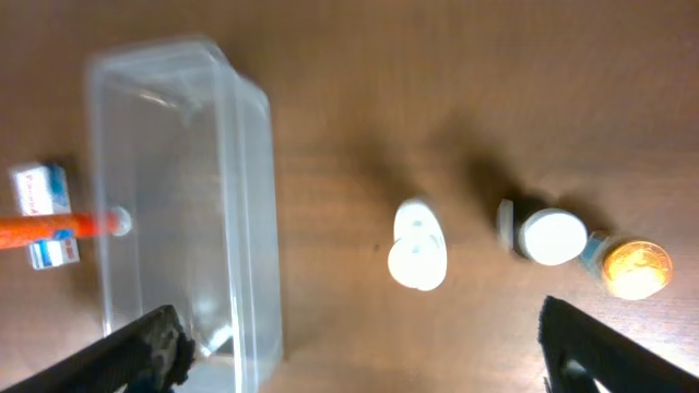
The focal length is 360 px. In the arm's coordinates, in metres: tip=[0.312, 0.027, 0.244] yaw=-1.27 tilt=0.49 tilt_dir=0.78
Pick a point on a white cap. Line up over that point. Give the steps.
White cap: pixel (418, 251)
Where the gripper would land: (394, 256)
Offset right in the picture ≈ 0.014 m
Offset up in the picture ≈ 0.003 m
Picture right, in the arm's axes = (cos(yaw), sin(yaw)) = (cos(-1.27), sin(-1.27)) = (0.296, -0.955)
Picture up, in the arm's axes = (-sin(yaw), cos(yaw)) = (0.955, 0.296)
Move = offset right × picture right + offset up × picture up = 0.014 × (0.296, -0.955) + 0.003 × (0.955, 0.296) = (0.007, -0.012) m
Goal = tip + move = (0.312, 0.027) + (0.007, -0.012) = (0.319, 0.015) m
Distance to move = √(0.007² + (-0.012)²) = 0.014 m
Lined up before moving (within 0.02 m)? 0.014 < 0.02, so yes
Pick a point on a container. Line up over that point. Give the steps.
Container: pixel (180, 112)
Where the gripper would land: (394, 256)
Offset right in the picture ≈ -0.260 m
Offset up in the picture ≈ 0.131 m
Picture right, in the arm's axes = (cos(yaw), sin(yaw)) = (cos(-1.27), sin(-1.27)) = (0.296, -0.955)
Picture up, in the arm's axes = (-sin(yaw), cos(yaw)) = (0.955, 0.296)
Move = offset right × picture right + offset up × picture up = -0.260 × (0.296, -0.955) + 0.131 × (0.955, 0.296) = (0.048, 0.287) m
Goal = tip + move = (0.312, 0.027) + (0.048, 0.287) = (0.360, 0.314) m
Distance to move = √(0.048² + 0.287²) = 0.291 m
Lined up before moving (within 0.02 m)? 0.291 ≥ 0.02, so no
